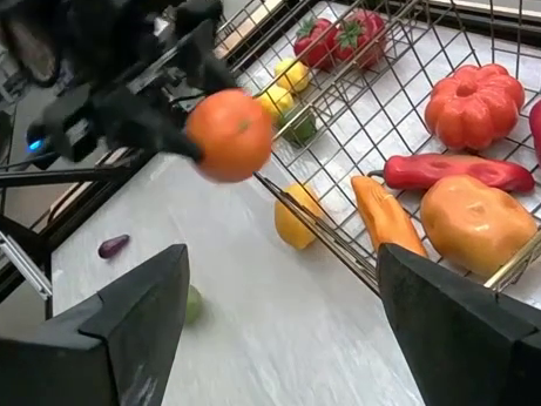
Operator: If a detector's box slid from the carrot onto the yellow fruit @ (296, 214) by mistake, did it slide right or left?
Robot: left
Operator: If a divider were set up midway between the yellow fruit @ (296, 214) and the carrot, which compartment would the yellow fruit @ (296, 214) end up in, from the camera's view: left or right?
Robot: left
